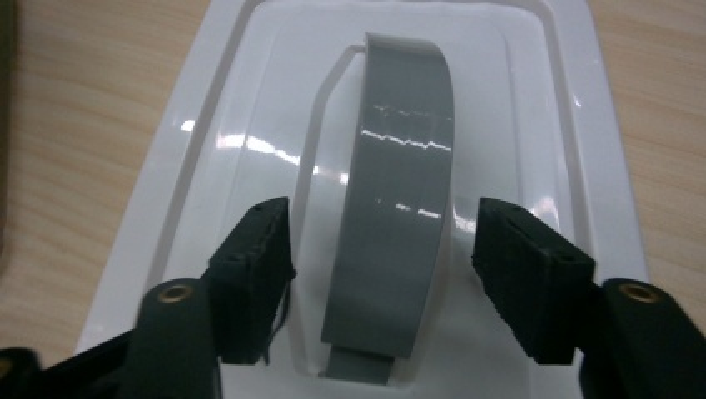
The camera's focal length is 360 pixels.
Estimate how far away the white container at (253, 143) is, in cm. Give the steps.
Physical span ~ 18.7 cm
Opposite edges: (132, 199), (631, 199)
Span in pixels = 631 - 132 = 499 px
Distance = focal length * physical span / span in pixels = 360 * 18.7 / 499 = 13.5 cm
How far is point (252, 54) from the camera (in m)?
0.17
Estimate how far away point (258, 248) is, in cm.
7.0
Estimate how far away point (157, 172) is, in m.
0.14
